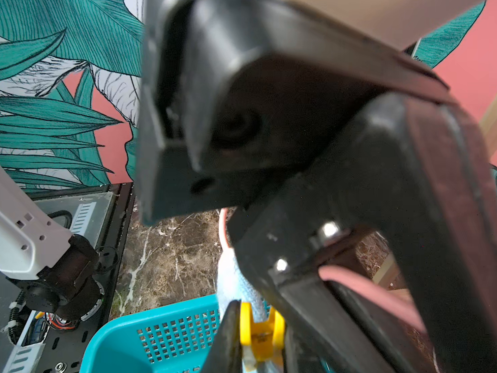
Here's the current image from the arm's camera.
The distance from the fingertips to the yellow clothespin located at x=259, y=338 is 0.6 in.
